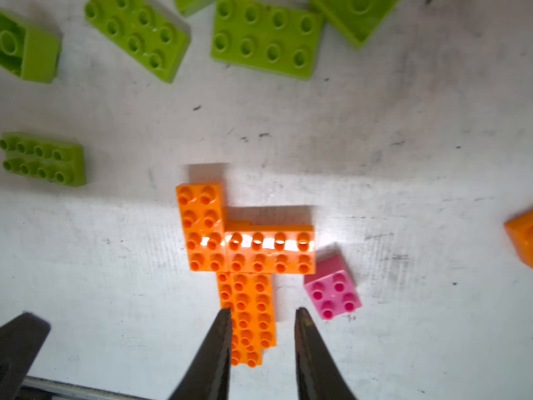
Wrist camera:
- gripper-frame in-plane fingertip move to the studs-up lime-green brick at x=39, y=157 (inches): 7.0 to the left, 1.4 up
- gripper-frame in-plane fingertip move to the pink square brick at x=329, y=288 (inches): 1.9 to the right, 1.5 down
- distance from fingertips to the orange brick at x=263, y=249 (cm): 6.3
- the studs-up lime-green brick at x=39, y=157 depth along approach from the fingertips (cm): 10.6
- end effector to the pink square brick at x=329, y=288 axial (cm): 5.4
